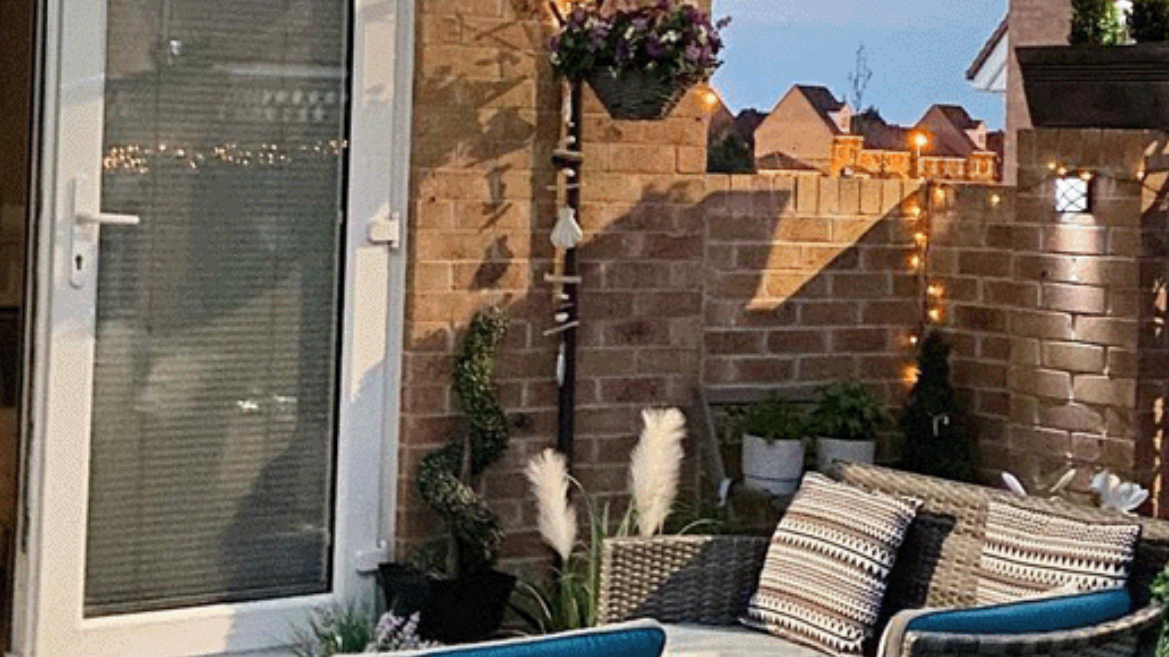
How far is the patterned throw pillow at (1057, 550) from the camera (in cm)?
582.0
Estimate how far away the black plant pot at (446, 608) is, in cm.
683.2
